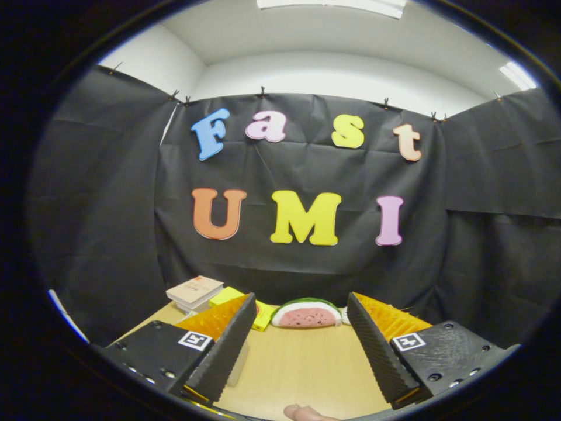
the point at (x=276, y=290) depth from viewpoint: 95.3 centimeters
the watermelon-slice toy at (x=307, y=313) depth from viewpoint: 63.6 centimeters
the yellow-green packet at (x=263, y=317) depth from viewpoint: 66.9 centimeters
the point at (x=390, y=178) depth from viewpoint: 91.3 centimeters
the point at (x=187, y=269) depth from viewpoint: 103.0 centimeters
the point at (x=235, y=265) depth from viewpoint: 99.3 centimeters
